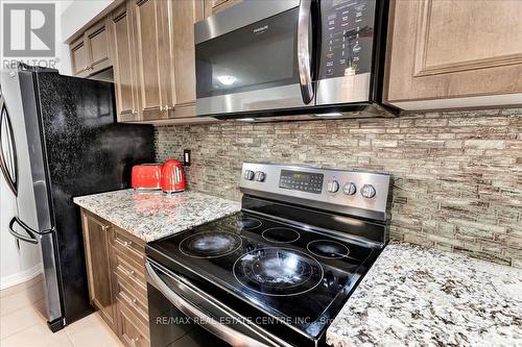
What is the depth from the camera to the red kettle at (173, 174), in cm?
178.0
